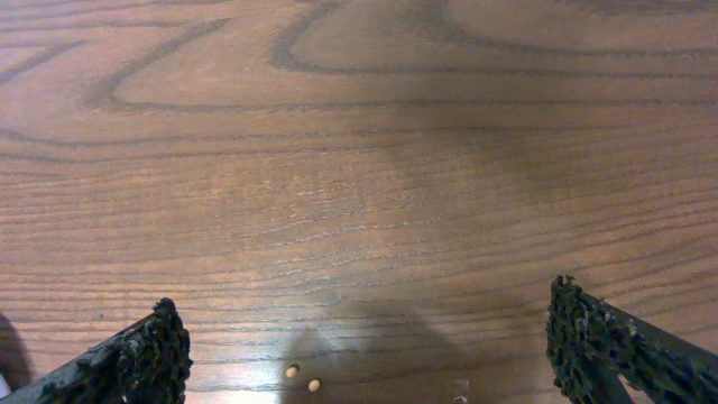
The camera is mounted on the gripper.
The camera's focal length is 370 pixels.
In this image, is the spot at (484, 184) over 300 mm away from the camera? True or false?
False.
what is distance of the spot at (244, 238) to the camera
I need it in mm. Just the number.
231
Of the spot at (550, 382) and the spot at (405, 29), which has the smaller depth?
spot at (550, 382)
